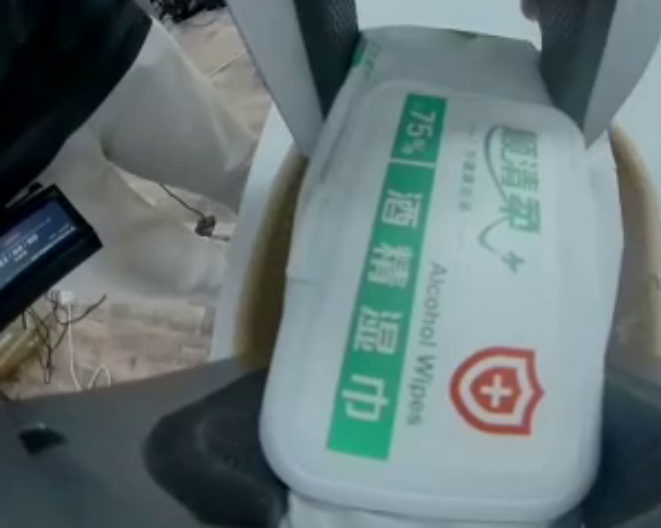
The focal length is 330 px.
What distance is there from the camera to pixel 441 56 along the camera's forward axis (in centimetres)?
8.8

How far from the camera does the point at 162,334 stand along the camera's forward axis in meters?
1.16

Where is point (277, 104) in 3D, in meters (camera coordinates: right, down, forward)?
(-0.019, -0.049, 0.100)

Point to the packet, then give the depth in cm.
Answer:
[447, 290], 6.8 cm

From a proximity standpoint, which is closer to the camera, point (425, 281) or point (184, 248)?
point (425, 281)

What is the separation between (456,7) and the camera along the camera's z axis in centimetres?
25.0

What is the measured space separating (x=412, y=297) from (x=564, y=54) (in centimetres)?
8.1

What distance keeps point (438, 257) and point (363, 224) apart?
2.3 centimetres

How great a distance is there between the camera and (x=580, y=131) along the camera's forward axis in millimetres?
78

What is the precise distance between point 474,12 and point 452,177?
0.979 ft

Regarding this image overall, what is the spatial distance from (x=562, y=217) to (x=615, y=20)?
56 mm

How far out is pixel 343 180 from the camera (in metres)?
0.08

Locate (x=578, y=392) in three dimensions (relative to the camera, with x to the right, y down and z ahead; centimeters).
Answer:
(4.9, 3.1, 5.8)

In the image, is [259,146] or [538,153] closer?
[538,153]

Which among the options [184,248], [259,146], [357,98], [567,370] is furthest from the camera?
[184,248]

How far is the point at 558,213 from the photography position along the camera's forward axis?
68 millimetres

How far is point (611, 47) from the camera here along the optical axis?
53 mm

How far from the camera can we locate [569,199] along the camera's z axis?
7.9 centimetres
